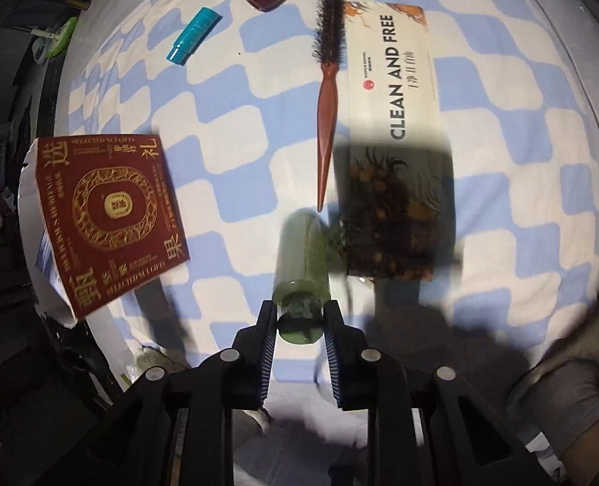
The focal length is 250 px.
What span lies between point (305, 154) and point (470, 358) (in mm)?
244

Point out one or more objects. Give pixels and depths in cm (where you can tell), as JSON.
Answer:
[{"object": "checked cloth", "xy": [231, 145], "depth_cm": 21.5}, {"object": "green bottle", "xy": [302, 272]}]

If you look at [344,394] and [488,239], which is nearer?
[344,394]

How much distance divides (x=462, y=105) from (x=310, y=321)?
18.3 centimetres

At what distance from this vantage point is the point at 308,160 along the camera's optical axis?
0.195 metres

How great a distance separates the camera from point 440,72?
5.25 inches

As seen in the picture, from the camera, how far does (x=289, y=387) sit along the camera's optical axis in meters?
0.266

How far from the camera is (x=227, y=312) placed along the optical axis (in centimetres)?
27.0

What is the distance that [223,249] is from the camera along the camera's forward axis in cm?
24.7

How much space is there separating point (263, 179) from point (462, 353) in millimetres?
248

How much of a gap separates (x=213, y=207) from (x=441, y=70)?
0.242m

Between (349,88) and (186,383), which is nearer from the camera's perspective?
(186,383)

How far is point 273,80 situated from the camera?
186mm

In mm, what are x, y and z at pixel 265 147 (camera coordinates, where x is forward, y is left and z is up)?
(205, 29, 83)

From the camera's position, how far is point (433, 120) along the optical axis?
0.147 metres

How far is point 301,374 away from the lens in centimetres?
25.4

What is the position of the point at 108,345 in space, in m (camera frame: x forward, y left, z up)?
(0.492, 0.527, -0.279)

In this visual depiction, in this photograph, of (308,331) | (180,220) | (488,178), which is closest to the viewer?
(308,331)
